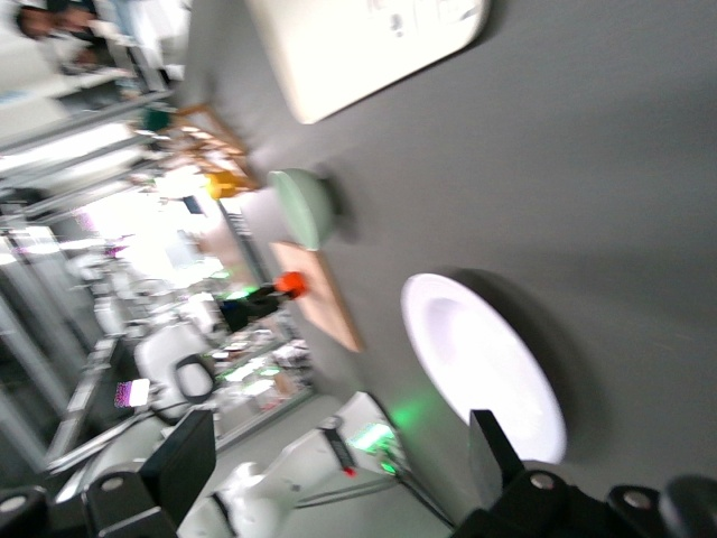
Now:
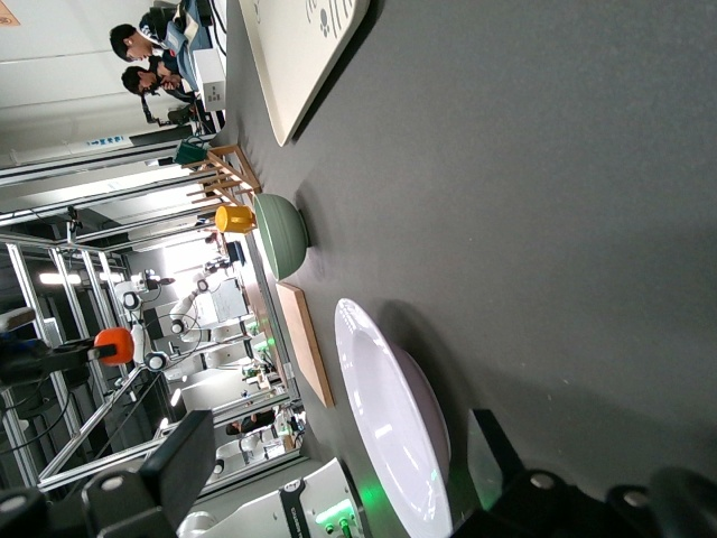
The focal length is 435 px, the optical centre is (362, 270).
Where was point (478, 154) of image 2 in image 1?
[607, 172]
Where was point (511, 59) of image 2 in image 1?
[659, 112]
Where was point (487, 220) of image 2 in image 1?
[610, 221]
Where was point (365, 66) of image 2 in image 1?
[457, 76]
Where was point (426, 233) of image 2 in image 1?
[527, 222]
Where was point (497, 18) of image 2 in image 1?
[649, 79]
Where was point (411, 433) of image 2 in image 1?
[490, 371]
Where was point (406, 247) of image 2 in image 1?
[496, 229]
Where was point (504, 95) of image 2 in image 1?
[646, 136]
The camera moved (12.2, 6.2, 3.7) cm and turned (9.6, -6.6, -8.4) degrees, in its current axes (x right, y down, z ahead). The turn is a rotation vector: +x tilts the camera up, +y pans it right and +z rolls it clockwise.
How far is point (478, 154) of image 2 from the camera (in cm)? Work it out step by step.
Same point in image 1: (607, 172)
Lens distortion: small
Without the rotation = (607, 172) rotated by (-9.6, 6.6, 8.4) degrees = (680, 284)
Disparity in x = 680 - 478 = 202 px
Pixels from centre = 680 - 362 = 318 px
Depth = (focal length * move right - pixels from centre * move ahead) / disparity = (435 * 12.2 - 318 * 3.7) / 202 = (5307 - 1176.6) / 202 = 4130.4 / 202 = 20.4 cm
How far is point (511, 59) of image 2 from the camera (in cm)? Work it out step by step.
Same point in image 1: (659, 112)
Lens distortion: small
Without the rotation = (659, 112) rotated by (-9.6, 6.6, 8.4) degrees = (741, 230)
Disparity in x = 741 - 511 = 230 px
Pixels from centre = 741 - 362 = 379 px
Depth = (focal length * move right - pixels from centre * move ahead) / disparity = (435 * 12.2 - 379 * 3.7) / 230 = (5307 - 1402.3) / 230 = 3904.7 / 230 = 17.0 cm
